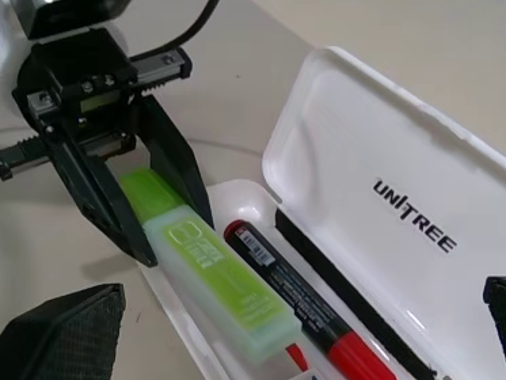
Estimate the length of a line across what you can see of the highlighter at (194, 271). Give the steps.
Real size ≈ 2.6 cm
Endpoints: (179, 287), (223, 243)
Size in pixels = √((223 − 179)² + (287 − 243)²) = 62 px
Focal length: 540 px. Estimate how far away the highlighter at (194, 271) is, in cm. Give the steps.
Distance = focal length × real size / size in pixels = 540 × 2.6 / 62 = 22.6 cm
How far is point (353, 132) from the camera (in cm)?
26.9
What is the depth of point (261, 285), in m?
0.22
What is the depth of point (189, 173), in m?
0.25
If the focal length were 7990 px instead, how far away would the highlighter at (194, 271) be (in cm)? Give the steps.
Distance = focal length × real size / size in pixels = 7990 × 2.6 / 62 = 335.1 cm
